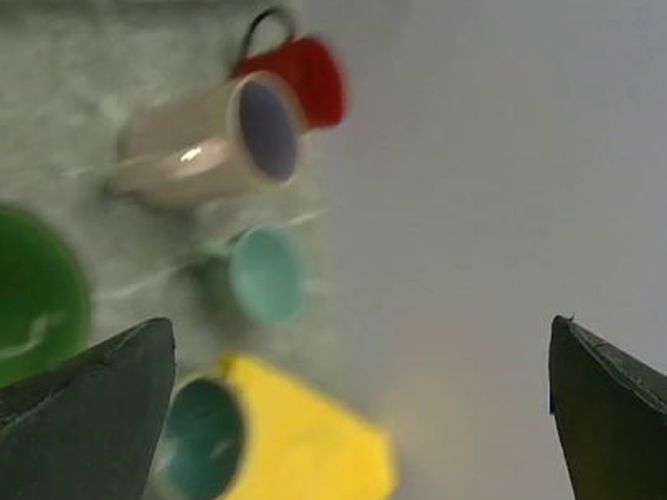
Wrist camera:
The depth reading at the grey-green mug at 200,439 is 19.6 inches.
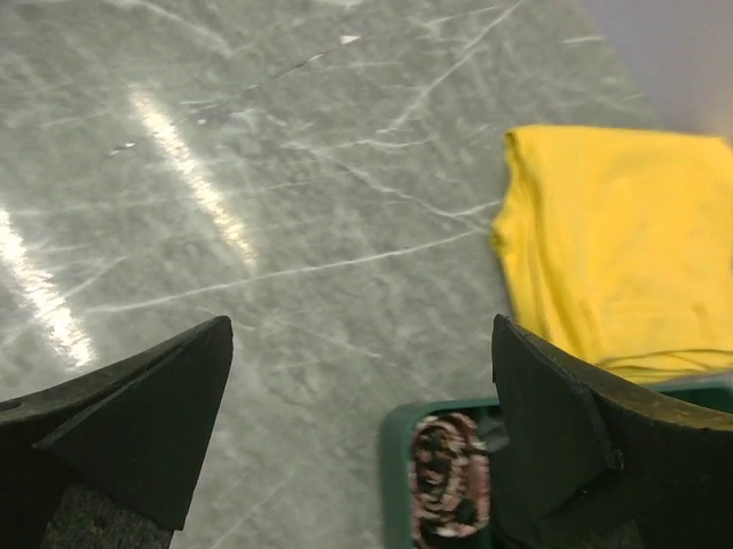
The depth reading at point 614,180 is 17.7 inches.
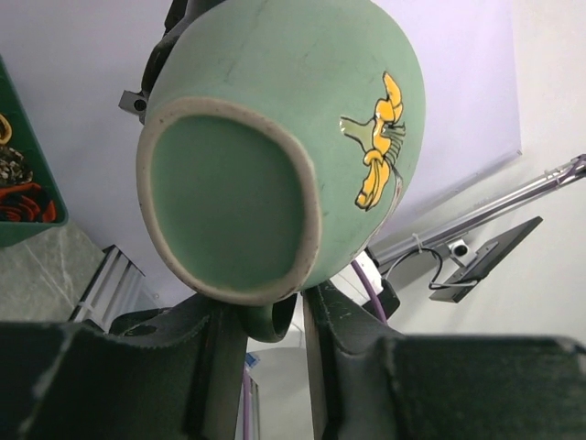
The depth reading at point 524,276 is 38.6 inches.
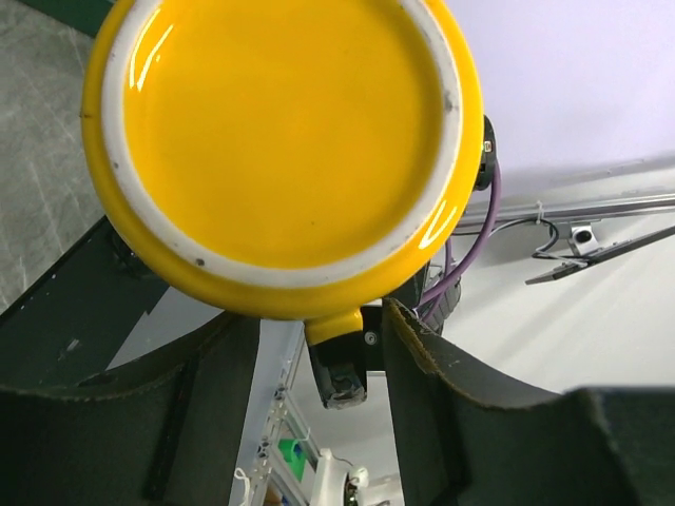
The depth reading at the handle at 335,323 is 3.5 inches.
